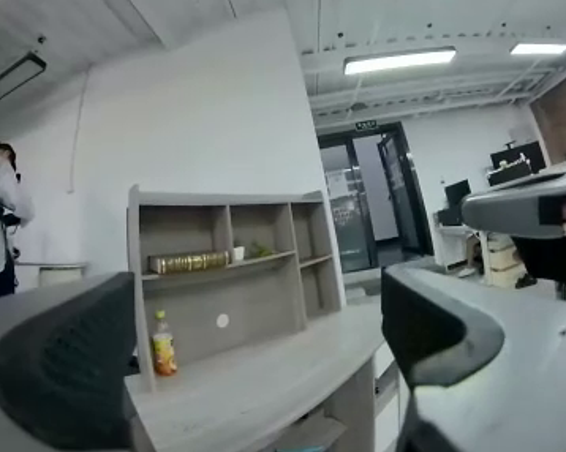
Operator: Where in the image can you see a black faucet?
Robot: I don't see the black faucet anywhere in the frame.
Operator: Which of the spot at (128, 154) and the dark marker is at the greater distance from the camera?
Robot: This image doesn't seem to have a dark marker in it.
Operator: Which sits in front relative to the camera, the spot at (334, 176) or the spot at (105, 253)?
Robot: It looks like the spot at (105, 253) is nearer.
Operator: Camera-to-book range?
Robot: 0.68 m from the camera.
